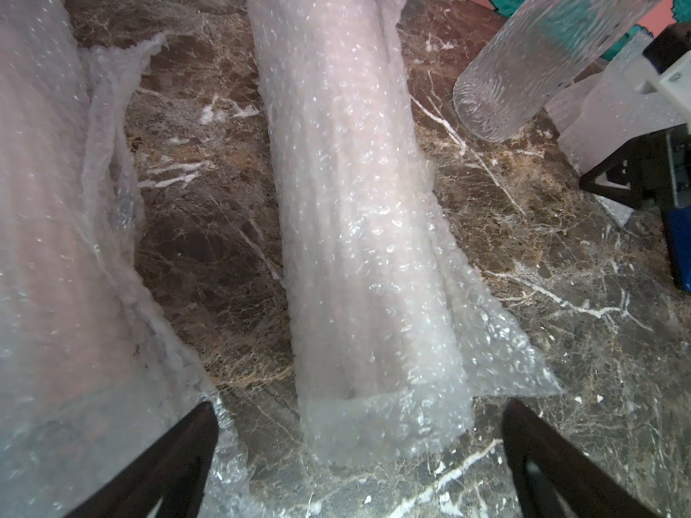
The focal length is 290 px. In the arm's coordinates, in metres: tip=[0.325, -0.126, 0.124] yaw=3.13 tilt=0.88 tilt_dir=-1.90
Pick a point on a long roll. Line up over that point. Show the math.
Long roll: pixel (367, 225)
Spot straight below the gripper: (328, 402)
Error right in the picture: about 0.013 m
Error up in the picture: about 0.076 m
Picture right, in the arm's axes = (cos(yaw), sin(yaw)) = (cos(3.13), sin(3.13)) = (-1.000, 0.012)
Picture up, in the arm's axes = (-sin(yaw), cos(yaw)) = (-0.012, -1.000)
Move = error right * picture right + error up * picture up = 0.013 * (-1.000, 0.012) + 0.076 * (-0.012, -1.000) = (-0.014, -0.076) m
New position = tip + move = (0.325, -0.126) + (-0.014, -0.076) = (0.311, -0.202) m
Distance to move = sqrt((-0.014)^2 + (-0.076)^2) = 0.077 m
Lined up before moving (within 0.02 m)? 0.077 >= 0.02, so no
